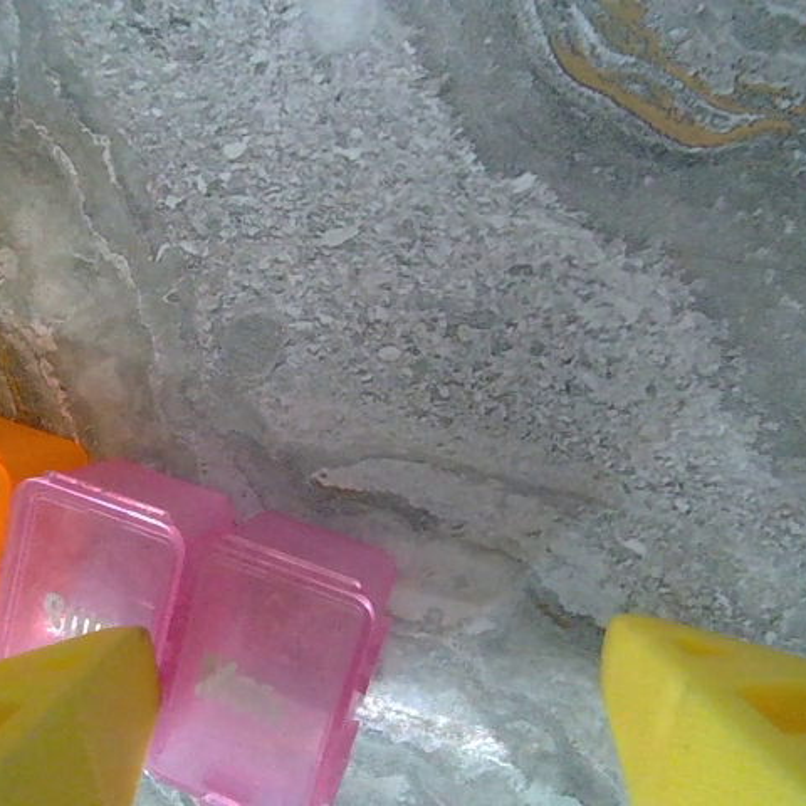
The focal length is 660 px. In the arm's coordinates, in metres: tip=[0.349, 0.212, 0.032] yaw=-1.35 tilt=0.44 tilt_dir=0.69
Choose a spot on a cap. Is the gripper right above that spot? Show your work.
Cap: pixel (281, 645)
Going straight down, the gripper lands at: (379, 652)
Offset right in the image ≈ -0.013 m
Offset up in the image ≈ 0.003 m
Image right, in the arm's axes = (cos(yaw), sin(yaw)) = (cos(-1.35), sin(-1.35)) = (0.219, -0.976)
Image up, in the arm's axes = (-sin(yaw), cos(yaw)) = (0.976, 0.219)
Move = offset right * image right + offset up * image up = -0.013 * (0.219, -0.976) + 0.003 * (0.976, 0.219) = (0.000, 0.013) m
Goal = tip + move = (0.349, 0.212) + (0.000, 0.013) = (0.349, 0.225) m
Distance to move = sqrt(0.000^2 + 0.013^2) = 0.013 m
Lined up (within 0.02 m)? 0.013 < 0.02, so yes
